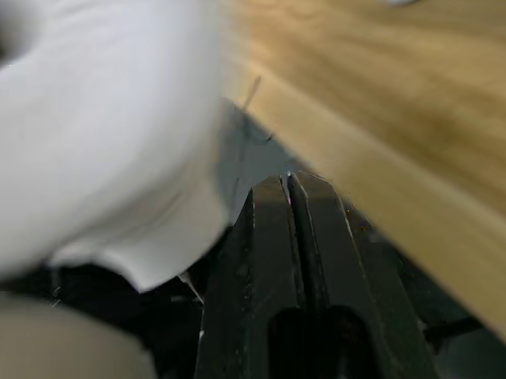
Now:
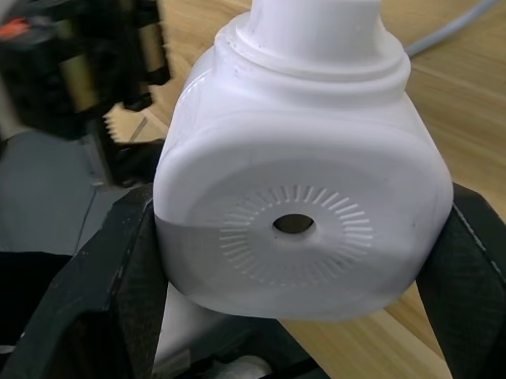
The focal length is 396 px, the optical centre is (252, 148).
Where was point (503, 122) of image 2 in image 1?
out of view
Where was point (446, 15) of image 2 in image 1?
out of view
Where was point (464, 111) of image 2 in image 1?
out of view
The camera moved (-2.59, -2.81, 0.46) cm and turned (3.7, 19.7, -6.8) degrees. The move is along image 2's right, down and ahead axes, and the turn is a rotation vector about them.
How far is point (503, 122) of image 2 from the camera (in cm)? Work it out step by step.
Match in image 1: out of view, so can't triangulate
Depth by eye ~ 21.1 cm
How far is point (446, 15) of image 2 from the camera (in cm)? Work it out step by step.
Match in image 1: out of view, so can't triangulate
Depth by eye ~ 24.7 cm
